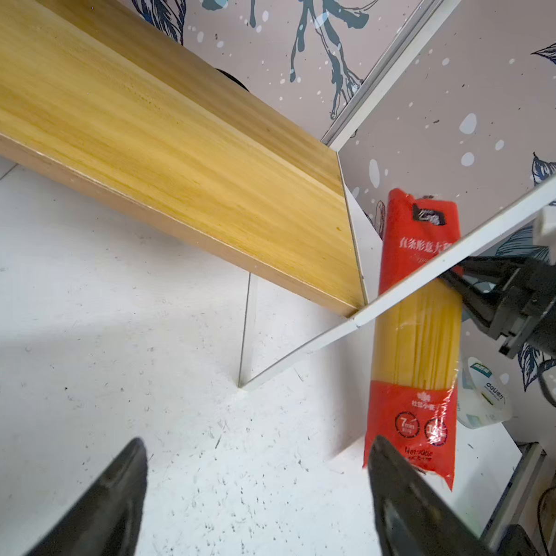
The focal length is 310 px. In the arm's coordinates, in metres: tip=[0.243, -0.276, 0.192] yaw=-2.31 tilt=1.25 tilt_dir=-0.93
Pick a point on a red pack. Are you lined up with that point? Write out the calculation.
Red pack: at (420, 329)
Going straight down, the gripper lands at: (116, 519)
Offset right in the image ≈ 0.223 m
Offset up in the image ≈ 0.140 m
Image right, in the arm's axes = (cos(yaw), sin(yaw)) = (cos(-2.31), sin(-2.31)) = (-0.674, -0.739)
Image up, in the arm's axes = (-sin(yaw), cos(yaw)) = (0.739, -0.674)
Move = offset right · image right + offset up · image up = 0.223 · (-0.674, -0.739) + 0.140 · (0.739, -0.674) = (-0.047, -0.259) m
Target = tip + move = (0.243, -0.276) + (-0.047, -0.259) = (0.196, -0.535) m
Length of the move = √((-0.047)² + (-0.259)²) = 0.263 m
Lined up (within 0.02 m)? 0.263 ≥ 0.02, so no
